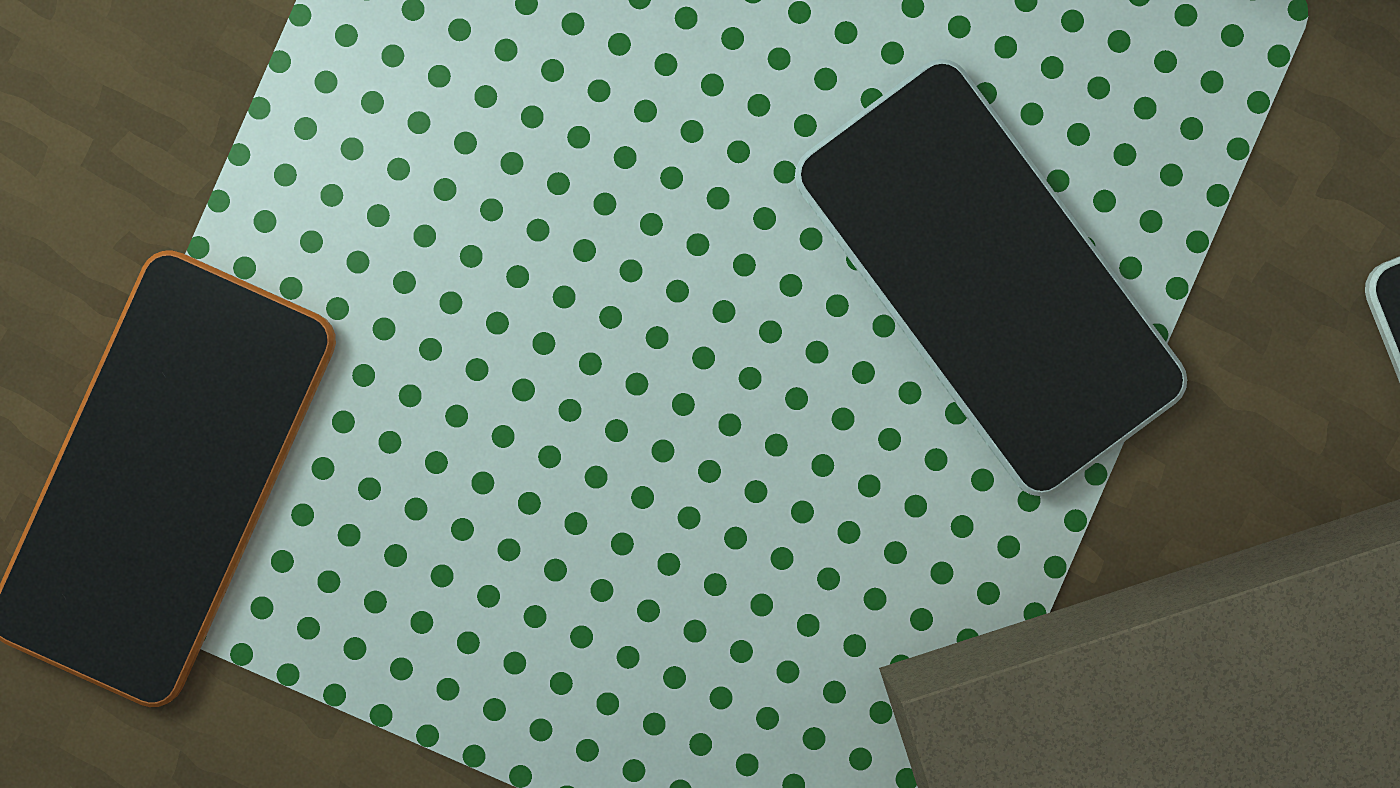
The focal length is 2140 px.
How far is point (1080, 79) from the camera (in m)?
0.793
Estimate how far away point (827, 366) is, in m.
0.792
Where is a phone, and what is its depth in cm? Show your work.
Location: (162, 478)
Opposite edges: (74, 674), (249, 283)
Apparent size = √((249 − 74)² + (674 − 283)²) = 428 px
Actual size ≈ 15.7 cm
Depth = focal length × actual size ÷ apparent size = 2140 × 15.7 ÷ 428 = 78.5 cm
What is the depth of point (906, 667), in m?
0.772
